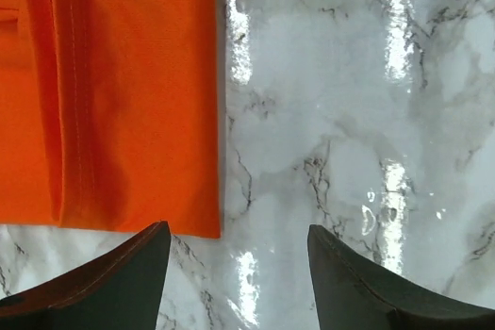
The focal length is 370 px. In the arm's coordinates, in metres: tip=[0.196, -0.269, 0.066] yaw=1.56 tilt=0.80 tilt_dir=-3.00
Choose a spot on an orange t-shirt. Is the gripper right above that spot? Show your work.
Orange t-shirt: at (82, 107)
Spot straight below the gripper: (254, 214)
Error right in the image ~ -0.077 m
Error up in the image ~ 0.053 m
Image right, in the arm's axes = (cos(yaw), sin(yaw)) = (cos(1.56), sin(1.56)) = (0.011, 1.000)
Image up, in the arm's axes = (-sin(yaw), cos(yaw)) = (-1.000, 0.011)
Move = error right * image right + error up * image up = -0.077 * (0.011, 1.000) + 0.053 * (-1.000, 0.011) = (-0.054, -0.076) m
Target = tip + move = (0.196, -0.269) + (-0.054, -0.076) = (0.142, -0.345) m
Length of the move = sqrt((-0.054)**2 + (-0.076)**2) = 0.093 m
Lined up (within 0.02 m)? 0.093 >= 0.02, so no
